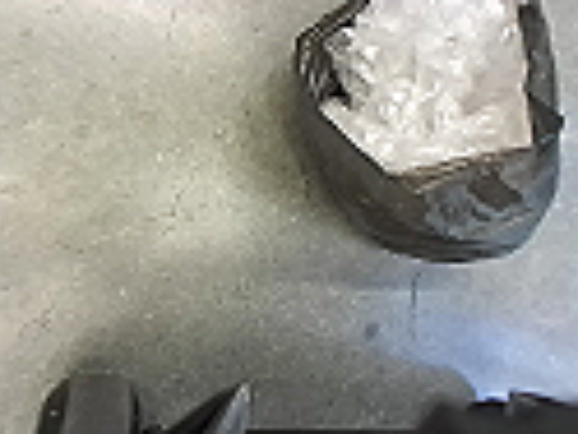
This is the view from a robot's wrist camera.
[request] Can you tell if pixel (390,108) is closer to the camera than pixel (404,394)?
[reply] Yep.
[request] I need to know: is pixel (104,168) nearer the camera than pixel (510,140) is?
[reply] Nope.
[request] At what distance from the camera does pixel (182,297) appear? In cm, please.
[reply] 48.0 cm.
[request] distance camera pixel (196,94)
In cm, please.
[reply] 48.0 cm.
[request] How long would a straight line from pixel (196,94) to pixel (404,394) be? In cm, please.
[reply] 51.0 cm.
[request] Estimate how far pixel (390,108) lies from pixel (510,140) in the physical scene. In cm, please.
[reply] 12.0 cm.
